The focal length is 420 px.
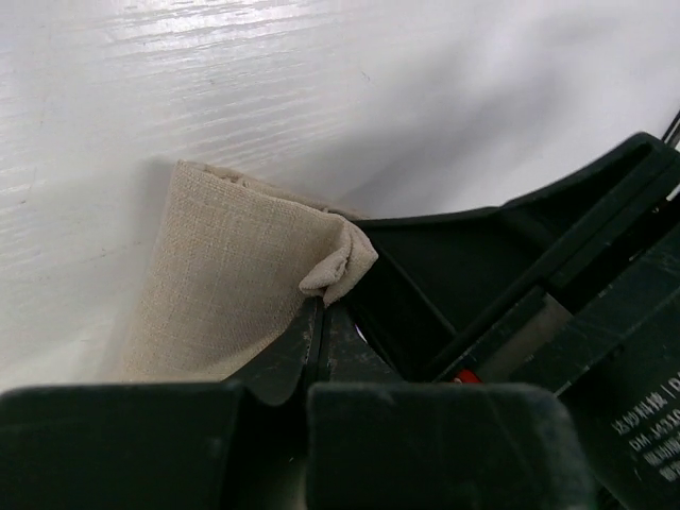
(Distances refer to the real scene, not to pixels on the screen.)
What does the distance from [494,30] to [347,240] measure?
0.444ft

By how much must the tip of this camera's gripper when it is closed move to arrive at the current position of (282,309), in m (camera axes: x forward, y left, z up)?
(0.009, 0.017, -0.002)

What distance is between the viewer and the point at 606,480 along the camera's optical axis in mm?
104

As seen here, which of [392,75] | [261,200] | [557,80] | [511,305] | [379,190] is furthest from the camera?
[557,80]

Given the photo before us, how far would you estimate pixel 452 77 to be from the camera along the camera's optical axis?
193 millimetres

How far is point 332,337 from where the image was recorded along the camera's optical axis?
0.336 ft

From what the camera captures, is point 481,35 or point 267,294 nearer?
point 267,294

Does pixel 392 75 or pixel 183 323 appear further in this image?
pixel 392 75

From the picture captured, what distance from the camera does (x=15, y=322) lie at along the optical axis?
134 mm

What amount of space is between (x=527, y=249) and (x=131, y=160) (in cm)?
12.9

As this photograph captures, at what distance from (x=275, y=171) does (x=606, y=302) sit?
11.9 centimetres

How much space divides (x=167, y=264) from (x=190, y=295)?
0.046 feet

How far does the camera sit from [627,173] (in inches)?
4.59

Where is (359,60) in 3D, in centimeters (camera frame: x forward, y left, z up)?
(16.4, -0.7, 8.0)

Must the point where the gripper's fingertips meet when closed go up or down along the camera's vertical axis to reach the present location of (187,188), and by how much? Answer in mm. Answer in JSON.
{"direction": "up", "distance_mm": 41}

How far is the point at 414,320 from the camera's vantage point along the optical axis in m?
0.141

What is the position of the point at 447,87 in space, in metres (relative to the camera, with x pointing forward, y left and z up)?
(0.194, -0.049, 0.081)

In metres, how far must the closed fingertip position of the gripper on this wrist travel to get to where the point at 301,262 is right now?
0.018

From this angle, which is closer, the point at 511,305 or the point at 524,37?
the point at 511,305

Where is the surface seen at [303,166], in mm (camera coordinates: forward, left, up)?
(169, 16, 38)

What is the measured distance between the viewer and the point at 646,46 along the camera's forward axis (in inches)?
10.68

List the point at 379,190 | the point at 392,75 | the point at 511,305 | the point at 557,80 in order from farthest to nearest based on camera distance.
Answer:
the point at 557,80 > the point at 379,190 > the point at 392,75 > the point at 511,305

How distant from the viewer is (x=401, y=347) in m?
0.141

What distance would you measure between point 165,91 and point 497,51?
158 mm

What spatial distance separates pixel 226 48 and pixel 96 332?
109mm

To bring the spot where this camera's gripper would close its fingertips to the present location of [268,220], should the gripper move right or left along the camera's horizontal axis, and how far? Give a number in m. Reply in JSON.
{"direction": "left", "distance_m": 0.020}

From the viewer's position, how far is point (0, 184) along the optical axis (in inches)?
4.66
